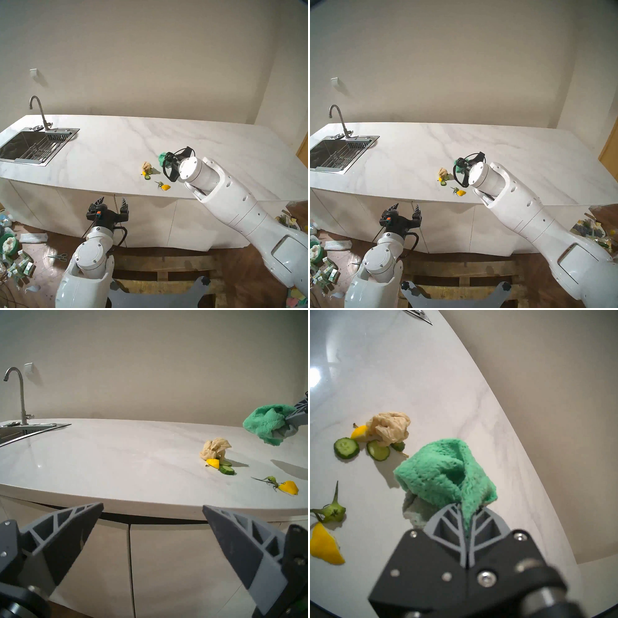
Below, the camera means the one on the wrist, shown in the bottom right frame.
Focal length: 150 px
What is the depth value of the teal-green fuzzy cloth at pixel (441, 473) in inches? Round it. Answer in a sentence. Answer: The distance between the lens and the teal-green fuzzy cloth at pixel (441, 473) is 4 inches.
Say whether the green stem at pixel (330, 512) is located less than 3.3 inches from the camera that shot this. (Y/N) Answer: N
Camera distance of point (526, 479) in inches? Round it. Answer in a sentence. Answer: Point (526, 479) sits 22 inches from the camera.
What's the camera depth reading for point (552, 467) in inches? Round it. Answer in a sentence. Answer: The z-distance from the camera to point (552, 467) is 34 inches.
